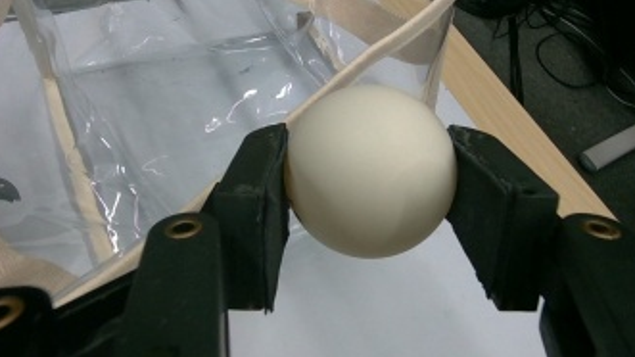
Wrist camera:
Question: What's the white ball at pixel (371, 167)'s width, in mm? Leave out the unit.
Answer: 36

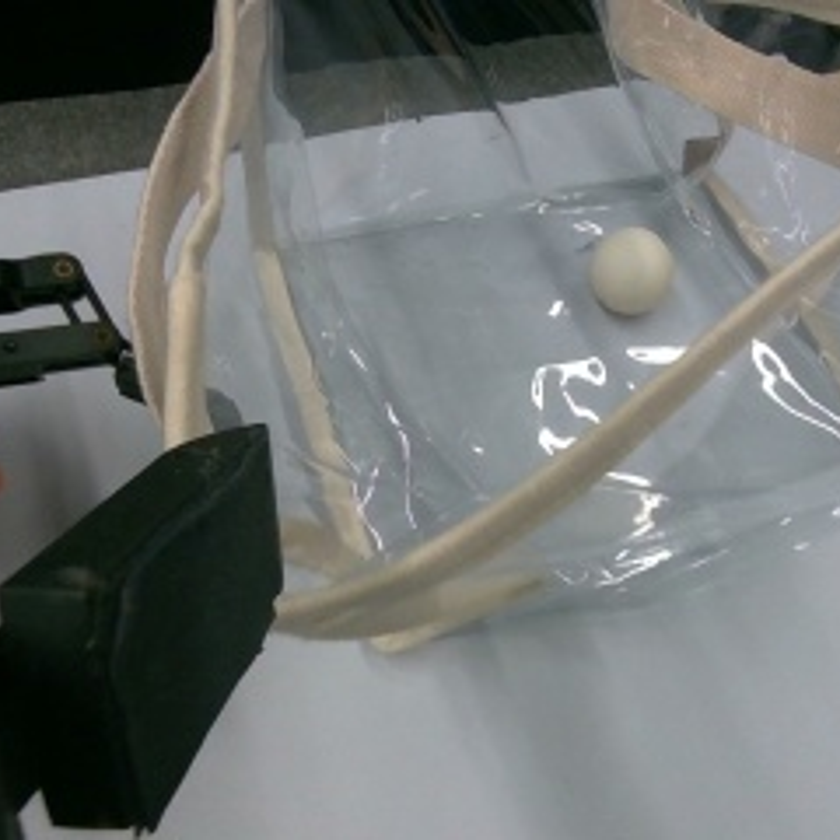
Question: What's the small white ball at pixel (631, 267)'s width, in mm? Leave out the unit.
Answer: 40

